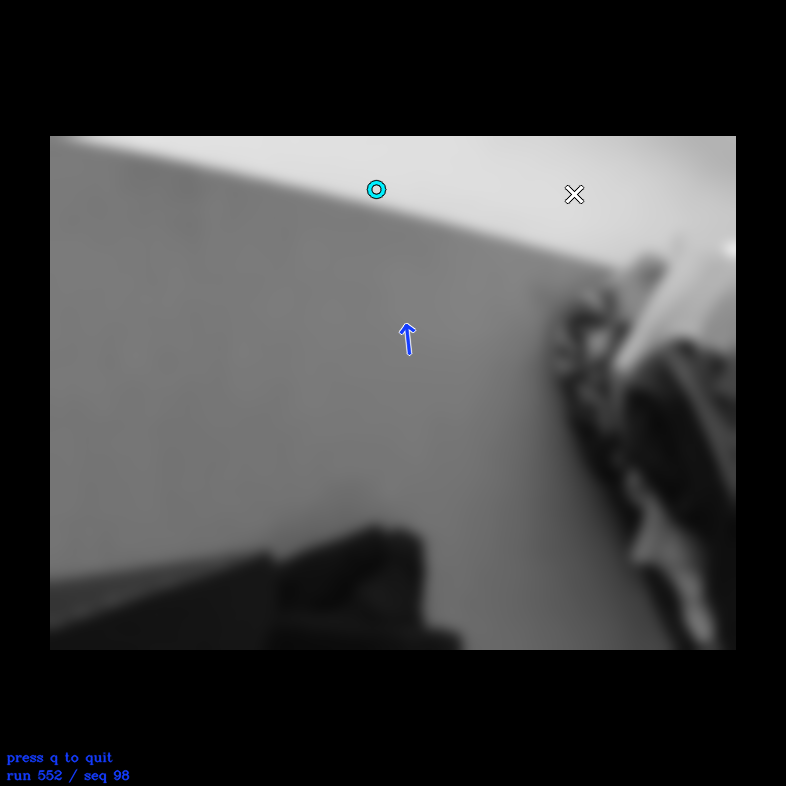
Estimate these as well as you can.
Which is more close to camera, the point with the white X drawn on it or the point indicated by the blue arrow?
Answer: The point indicated by the blue arrow
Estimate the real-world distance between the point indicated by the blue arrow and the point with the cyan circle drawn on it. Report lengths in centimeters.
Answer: 9.9 centimetres
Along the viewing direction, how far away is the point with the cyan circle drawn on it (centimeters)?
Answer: 50.8 centimetres
